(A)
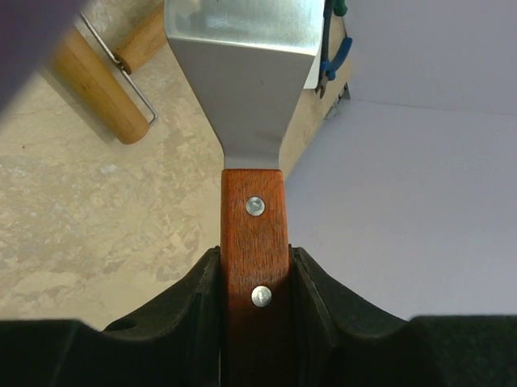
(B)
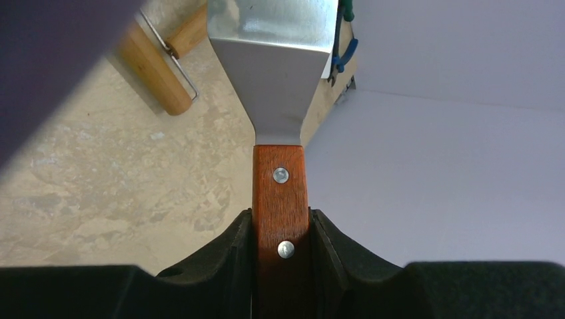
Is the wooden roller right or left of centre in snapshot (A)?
left
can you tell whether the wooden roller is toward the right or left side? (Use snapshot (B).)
left
